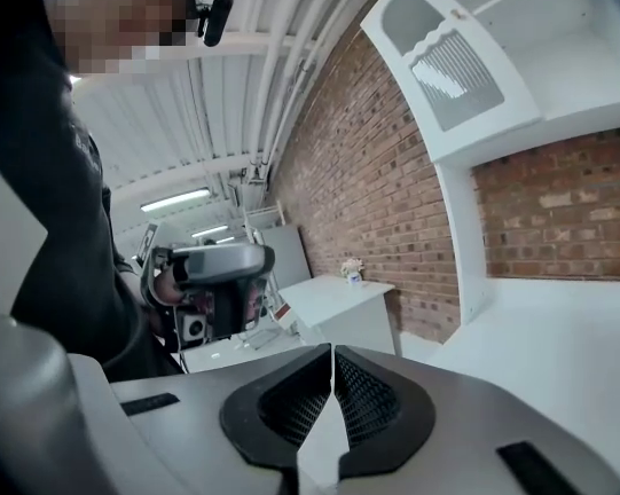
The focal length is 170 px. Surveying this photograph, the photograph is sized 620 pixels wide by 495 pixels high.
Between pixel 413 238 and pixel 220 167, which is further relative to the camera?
pixel 220 167

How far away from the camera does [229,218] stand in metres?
5.208

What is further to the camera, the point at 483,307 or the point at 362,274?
the point at 362,274

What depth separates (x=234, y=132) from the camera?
7.109ft

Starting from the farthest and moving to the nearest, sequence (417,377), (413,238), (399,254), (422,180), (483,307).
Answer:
(399,254)
(413,238)
(422,180)
(483,307)
(417,377)

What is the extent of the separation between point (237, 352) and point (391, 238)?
245.9 centimetres

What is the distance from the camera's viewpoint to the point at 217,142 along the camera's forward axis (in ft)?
7.410

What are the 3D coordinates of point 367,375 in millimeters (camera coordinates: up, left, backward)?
(-62, -26, -68)

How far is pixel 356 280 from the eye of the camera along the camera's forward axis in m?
1.138

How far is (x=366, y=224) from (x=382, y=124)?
652 mm

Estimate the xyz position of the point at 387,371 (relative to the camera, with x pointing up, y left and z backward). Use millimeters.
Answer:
(-60, -36, -66)

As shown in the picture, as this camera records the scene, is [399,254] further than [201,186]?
No

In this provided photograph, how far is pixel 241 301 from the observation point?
0.188 metres

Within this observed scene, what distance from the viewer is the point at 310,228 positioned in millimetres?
2180

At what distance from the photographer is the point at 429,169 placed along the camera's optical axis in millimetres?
660

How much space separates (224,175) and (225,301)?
3758mm

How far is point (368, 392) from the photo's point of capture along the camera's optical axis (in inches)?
2.55

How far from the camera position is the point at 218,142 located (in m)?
2.270

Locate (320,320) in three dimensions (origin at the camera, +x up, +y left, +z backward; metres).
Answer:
(-0.379, -0.048, -0.858)

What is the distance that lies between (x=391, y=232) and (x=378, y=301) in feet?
1.460

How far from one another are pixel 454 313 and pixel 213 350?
3.100 m

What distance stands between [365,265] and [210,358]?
2.534 m

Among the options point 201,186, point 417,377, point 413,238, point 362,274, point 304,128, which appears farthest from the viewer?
point 201,186
